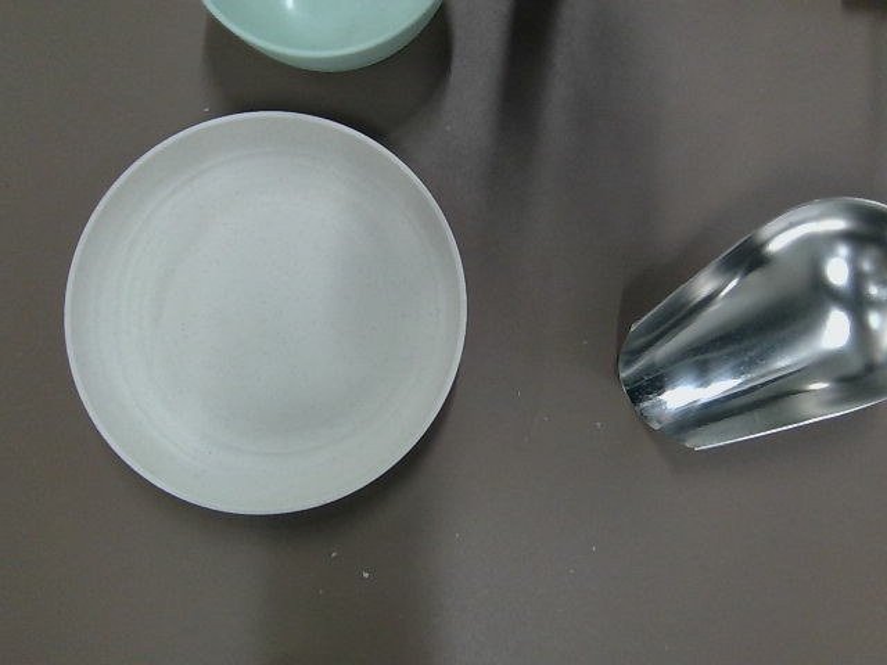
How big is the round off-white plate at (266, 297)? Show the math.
Physical size ≈ 20.2 cm
Edge pixels: (265, 112), (265, 513)
Size in pixels = 513 - 112 = 401 px
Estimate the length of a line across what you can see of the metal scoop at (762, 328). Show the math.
Physical size ≈ 9.3 cm
Edge pixels: (740, 242), (788, 427)
Size in pixels = √((788 - 740)² + (427 - 242)²) = 191 px
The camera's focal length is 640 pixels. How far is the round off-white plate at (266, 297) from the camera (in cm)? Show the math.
Distance = focal length · physical size / size in pixels = 640 · 20.2 / 401 = 32.2 cm
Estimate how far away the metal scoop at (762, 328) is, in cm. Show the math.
Distance = focal length · physical size / size in pixels = 640 · 9.3 / 191 = 31.2 cm
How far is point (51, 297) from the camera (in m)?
0.348
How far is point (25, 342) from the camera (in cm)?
34.6
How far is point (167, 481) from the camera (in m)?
0.318
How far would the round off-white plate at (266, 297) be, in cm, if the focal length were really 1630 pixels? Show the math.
Distance = focal length · physical size / size in pixels = 1630 · 20.2 / 401 = 82.1 cm
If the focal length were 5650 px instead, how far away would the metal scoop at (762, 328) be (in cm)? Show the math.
Distance = focal length · physical size / size in pixels = 5650 · 9.3 / 191 = 275.1 cm
